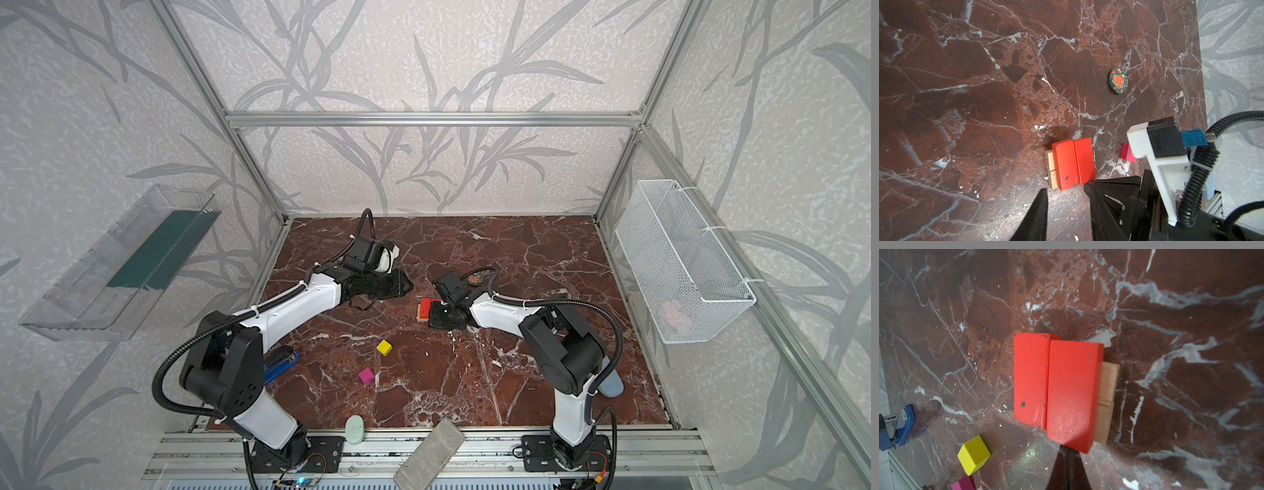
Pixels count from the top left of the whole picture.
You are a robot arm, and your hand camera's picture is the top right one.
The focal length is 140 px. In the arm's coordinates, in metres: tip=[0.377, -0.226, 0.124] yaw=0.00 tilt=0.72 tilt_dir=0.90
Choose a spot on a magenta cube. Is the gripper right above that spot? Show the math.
Magenta cube: at (1127, 154)
Going straight down, the gripper lands at: (1031, 164)
Offset right in the image: about 0.183 m
Offset up in the image: about 0.001 m
Image right, in the arm's axes = (cos(yaw), sin(yaw)) = (cos(0.00), sin(0.00)) = (1.000, 0.000)
Image up, in the arm's axes = (-sin(yaw), cos(yaw)) = (0.000, 1.000)
Move = offset right * image right + offset up * image up = 0.183 * (1.000, 0.000) + 0.001 * (0.000, 1.000) = (0.183, 0.001) m
Goal = tip + move = (0.377, -0.226) + (0.183, 0.001) = (0.560, -0.225) m
Distance to move = sqrt(0.183^2 + 0.001^2) = 0.183 m
Lined up (within 0.02 m)? 0.183 >= 0.02, so no
